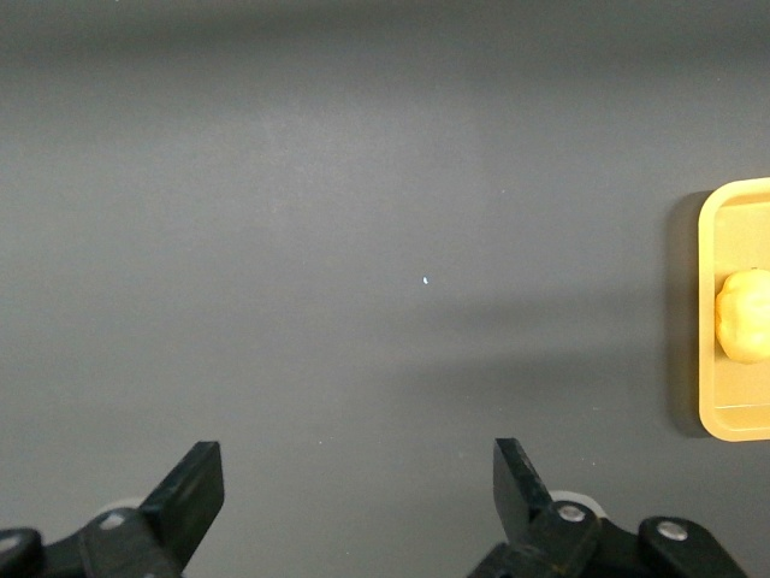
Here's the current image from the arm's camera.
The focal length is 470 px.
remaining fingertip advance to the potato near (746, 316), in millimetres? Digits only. 276
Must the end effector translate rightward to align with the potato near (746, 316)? Yes
